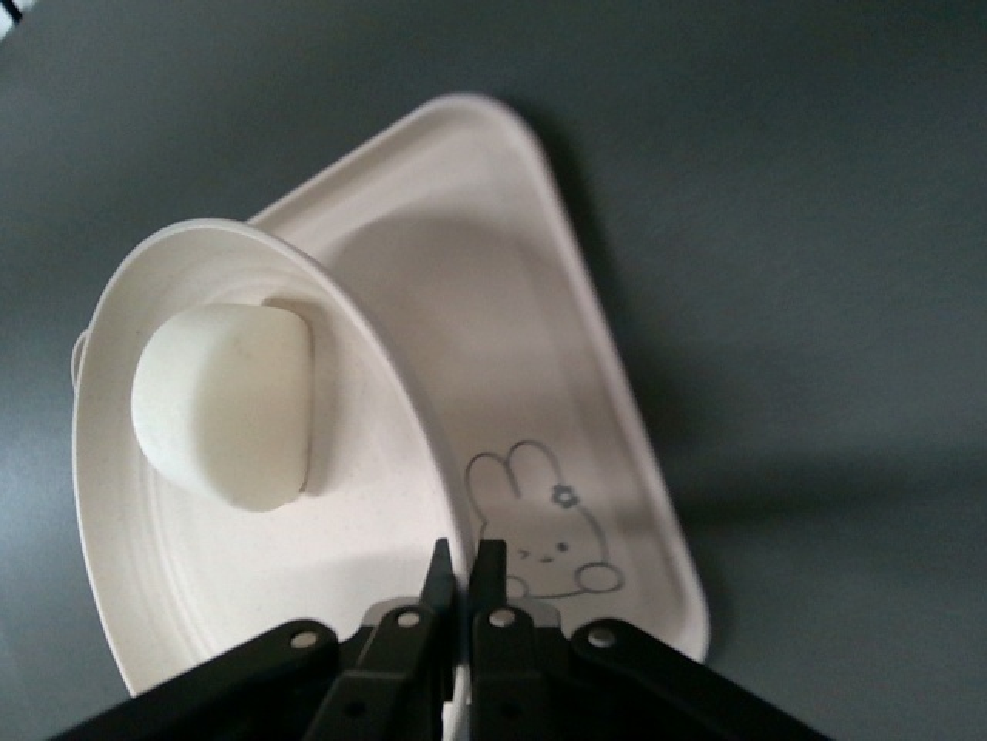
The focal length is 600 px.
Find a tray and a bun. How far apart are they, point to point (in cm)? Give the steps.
Tray: at (509, 355), depth ≈ 22.3 cm
Bun: at (233, 405), depth ≈ 16.8 cm
Gap across the image ≈ 8.1 cm
Depth gap = 22.3 - 16.8 = 5.5 cm
Straight-line distance = √(gap across the image² + depth gap²) = √(8.1² + 5.5²) = 9.8 cm
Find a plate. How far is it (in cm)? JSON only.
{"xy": [202, 573], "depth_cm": 23.3}
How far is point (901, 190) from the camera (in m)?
0.163
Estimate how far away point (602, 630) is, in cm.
11.0
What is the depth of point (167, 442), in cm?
16.3
